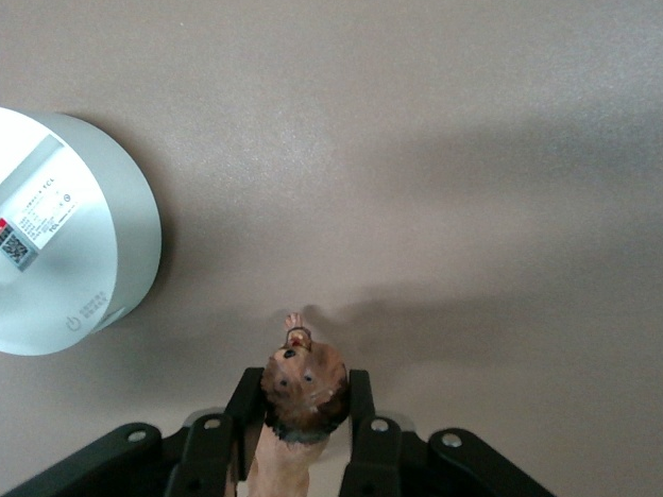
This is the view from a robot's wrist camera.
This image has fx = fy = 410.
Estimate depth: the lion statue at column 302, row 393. Around 5.2 in.
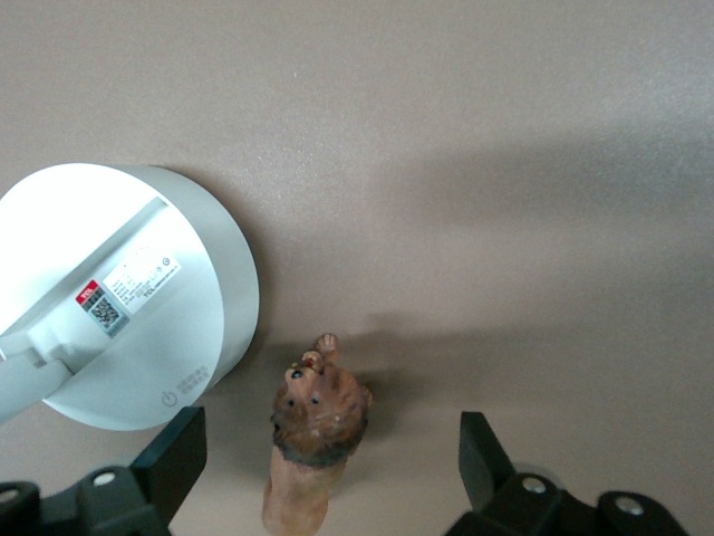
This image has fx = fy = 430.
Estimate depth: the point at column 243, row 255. Around 7.7 in.
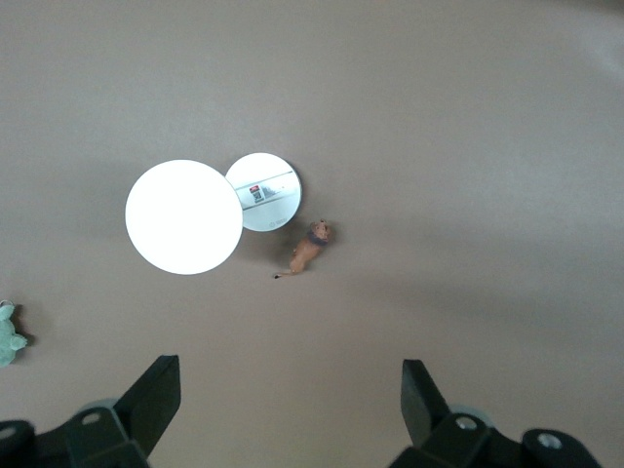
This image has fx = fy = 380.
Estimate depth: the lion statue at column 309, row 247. Around 21.7 in.
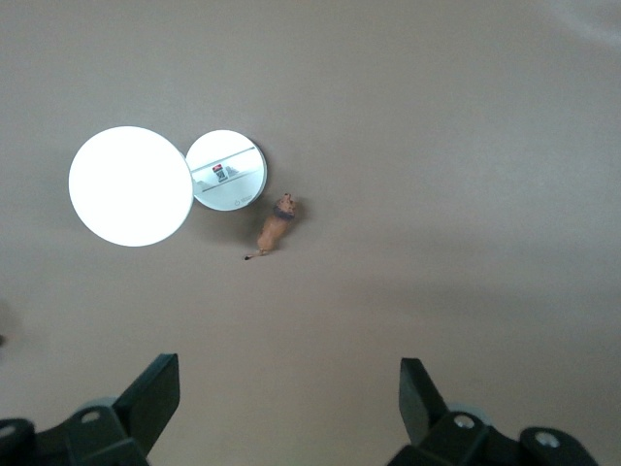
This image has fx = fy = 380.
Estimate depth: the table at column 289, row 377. Around 24.9 in.
